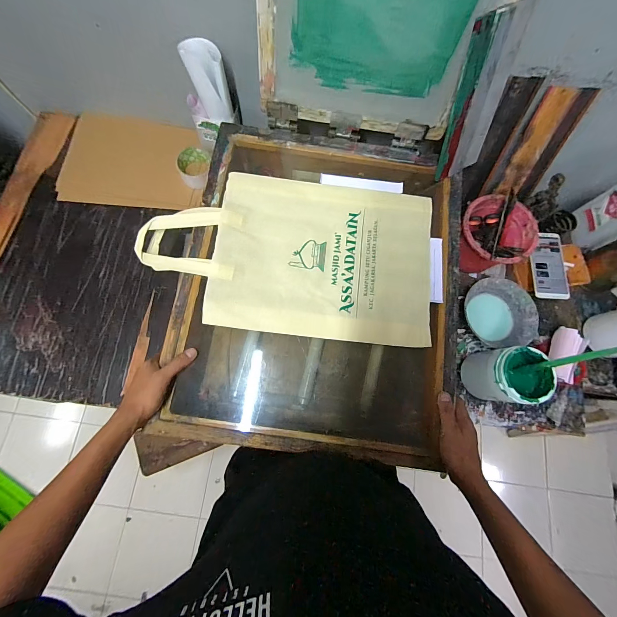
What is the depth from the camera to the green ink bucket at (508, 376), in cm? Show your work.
Edge pixels: (460, 376), (556, 377)
Physical span across the line of sight ≈ 19.2 cm
Span in pixels = √((556 - 460)² + (377 - 376)²) = 96 px
Focal length ≈ 290 px
Depth = focal length · physical span / span in pixels = 290 · 19.2 / 96 = 58.0 cm
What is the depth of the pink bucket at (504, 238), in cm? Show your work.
Edge pixels: (460, 232), (539, 232)
Physical span across the line of sight ≈ 17.4 cm
Span in pixels = 539 - 460 = 79 px
Depth = focal length · physical span / span in pixels = 290 · 17.4 / 79 = 63.9 cm
